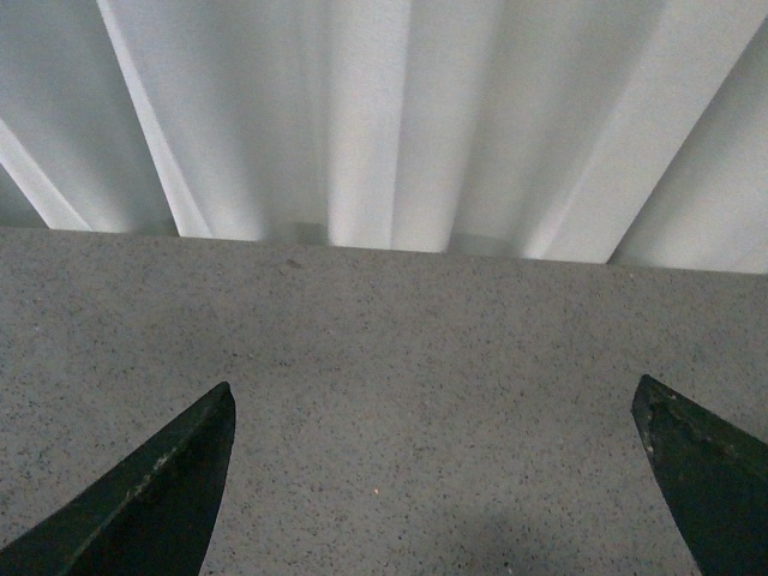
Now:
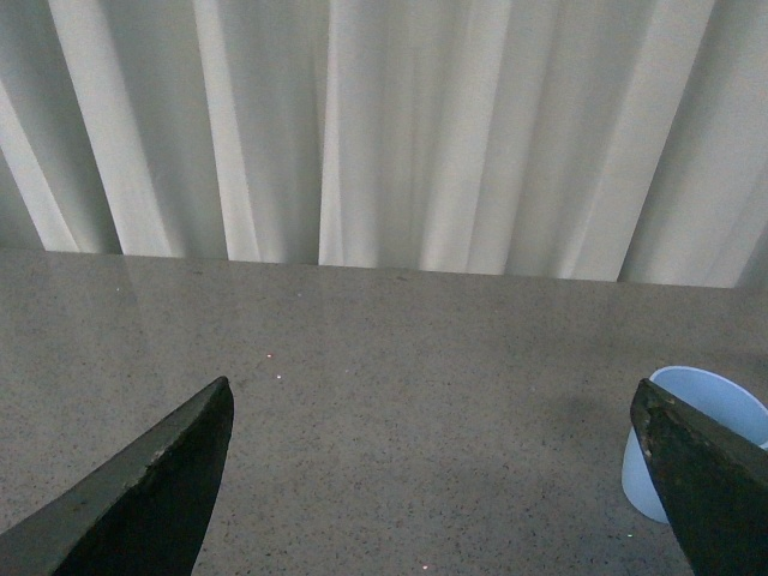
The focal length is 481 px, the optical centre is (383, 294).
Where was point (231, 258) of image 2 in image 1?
[49, 224]
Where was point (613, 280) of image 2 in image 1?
[602, 262]
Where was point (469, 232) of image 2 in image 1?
[390, 201]
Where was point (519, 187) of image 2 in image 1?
[465, 141]
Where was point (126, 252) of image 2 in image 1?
out of view
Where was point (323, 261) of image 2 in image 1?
[182, 230]
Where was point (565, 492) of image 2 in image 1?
out of view
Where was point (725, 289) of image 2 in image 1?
[757, 275]
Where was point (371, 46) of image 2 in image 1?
out of view
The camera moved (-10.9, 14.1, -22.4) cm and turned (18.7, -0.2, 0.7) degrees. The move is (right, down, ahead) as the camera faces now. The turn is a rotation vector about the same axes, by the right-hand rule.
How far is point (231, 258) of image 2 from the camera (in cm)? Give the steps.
Match in image 1: (49, 224)
Lens distortion: small
Without the rotation = (49, 224) rotated by (-18.7, 0.2, -0.7) degrees = (49, 387)
Disparity in x = 49 − 231 = -182 px
Pixels from centre = 49 − 383 = -334 px
Depth = (focal length × move right − pixels from centre × move ahead) ÷ disparity = (481 × (-10.9) − (-334) × (-22.4)) ÷ (-182) = (-5242.9 − 7481.6) ÷ (-182) = -12724.5 ÷ (-182) = 69.9 cm
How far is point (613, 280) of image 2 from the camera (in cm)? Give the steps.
Match in image 1: (602, 262)
Lens distortion: small
Without the rotation = (602, 262) rotated by (-18.7, 0.2, -0.7) degrees = (612, 419)
Disparity in y = 419 − 280 = 139 px
Pixels from centre = 419 − 294 = 125 px
Depth = (focal length × move down − pixels from centre × move ahead) ÷ disparity = (481 × 14.1 − 125 × (-22.4)) ÷ 139 = (6782.1 − (-2800)) ÷ 139 = 9582.1 ÷ 139 = 68.9 cm
